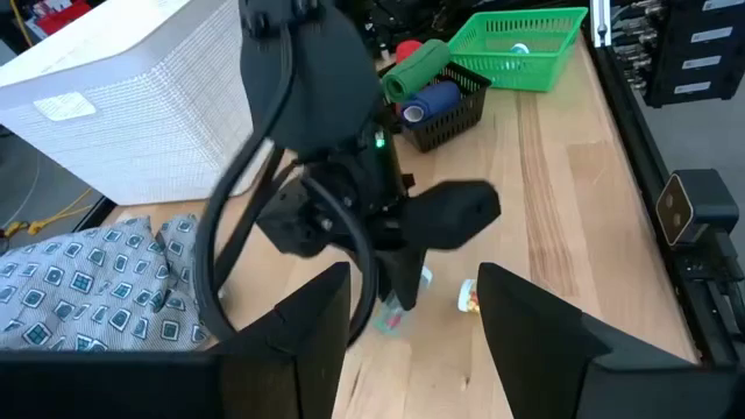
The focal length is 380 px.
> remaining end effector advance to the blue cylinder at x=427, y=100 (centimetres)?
36.4
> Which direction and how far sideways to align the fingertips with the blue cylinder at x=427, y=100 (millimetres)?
right 49
